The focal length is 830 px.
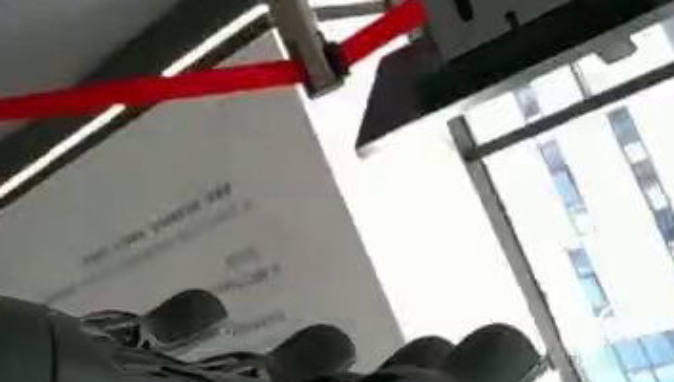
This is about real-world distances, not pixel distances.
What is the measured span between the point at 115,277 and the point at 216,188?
1.475ft

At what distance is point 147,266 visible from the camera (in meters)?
2.42

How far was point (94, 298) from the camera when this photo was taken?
8.208 ft

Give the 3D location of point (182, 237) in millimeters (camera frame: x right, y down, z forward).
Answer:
(-444, 131, 2363)

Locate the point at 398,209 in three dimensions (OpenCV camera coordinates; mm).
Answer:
(173, 49, 2391)

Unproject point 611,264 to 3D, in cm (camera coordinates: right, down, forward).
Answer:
(117.5, 31.0, 360.3)

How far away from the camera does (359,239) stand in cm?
218.6

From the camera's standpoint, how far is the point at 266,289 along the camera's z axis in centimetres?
231.2

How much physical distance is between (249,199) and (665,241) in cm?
202.3

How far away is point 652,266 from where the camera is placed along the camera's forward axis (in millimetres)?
3534

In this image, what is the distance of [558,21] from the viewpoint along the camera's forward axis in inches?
40.11

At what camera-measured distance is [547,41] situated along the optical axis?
101.6cm

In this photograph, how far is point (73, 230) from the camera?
8.145 ft

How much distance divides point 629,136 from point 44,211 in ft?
7.67

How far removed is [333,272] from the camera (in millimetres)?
2236
